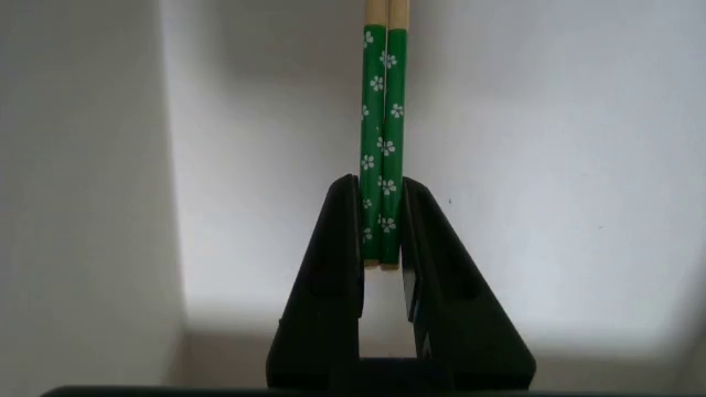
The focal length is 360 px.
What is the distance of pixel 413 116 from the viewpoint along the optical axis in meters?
0.16

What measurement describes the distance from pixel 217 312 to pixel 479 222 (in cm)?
16.3

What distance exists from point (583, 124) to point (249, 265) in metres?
0.18

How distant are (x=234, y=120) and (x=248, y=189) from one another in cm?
3.5

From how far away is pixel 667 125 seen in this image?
157 millimetres

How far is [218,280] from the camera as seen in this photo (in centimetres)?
21.0

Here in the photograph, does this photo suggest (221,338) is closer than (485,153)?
No

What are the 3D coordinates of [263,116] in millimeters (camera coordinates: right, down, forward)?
(-42, -38, 168)

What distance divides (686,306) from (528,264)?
10.2cm

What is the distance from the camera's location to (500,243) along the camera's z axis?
0.19 meters

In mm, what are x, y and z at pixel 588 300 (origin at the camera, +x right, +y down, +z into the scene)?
(136, 60, 206)

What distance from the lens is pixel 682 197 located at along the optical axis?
0.568 ft

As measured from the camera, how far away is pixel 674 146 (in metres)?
0.16

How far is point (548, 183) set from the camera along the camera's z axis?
0.17 meters

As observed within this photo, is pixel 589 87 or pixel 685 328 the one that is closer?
pixel 589 87

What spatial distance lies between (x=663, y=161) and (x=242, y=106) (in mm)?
196

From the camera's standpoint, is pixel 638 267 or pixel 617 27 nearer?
pixel 617 27

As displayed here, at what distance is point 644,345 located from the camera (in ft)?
0.73

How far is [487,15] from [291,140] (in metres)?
0.10

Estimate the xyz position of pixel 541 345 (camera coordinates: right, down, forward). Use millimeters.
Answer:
(117, 93, 222)

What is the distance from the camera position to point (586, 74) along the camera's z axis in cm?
15.0
